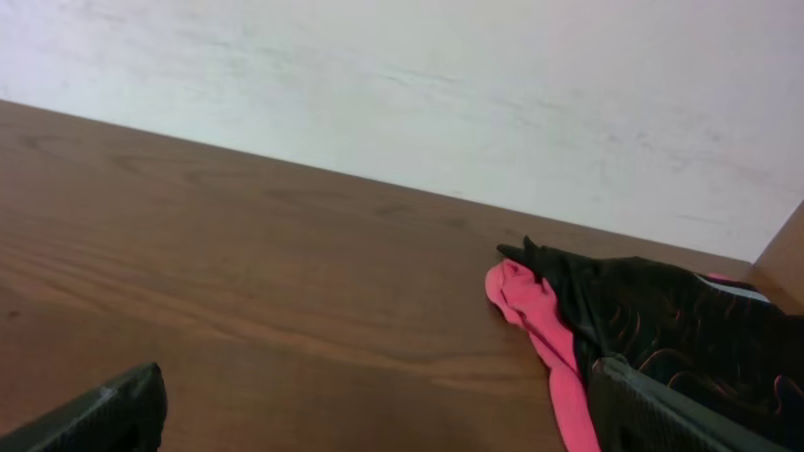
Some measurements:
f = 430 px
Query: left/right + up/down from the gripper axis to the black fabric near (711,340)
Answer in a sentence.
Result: To line the gripper up with the black fabric near (711,340) in its own frame, it should move 0.305 m to the right and 0.175 m down.
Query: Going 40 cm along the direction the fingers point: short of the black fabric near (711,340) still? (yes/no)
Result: No.
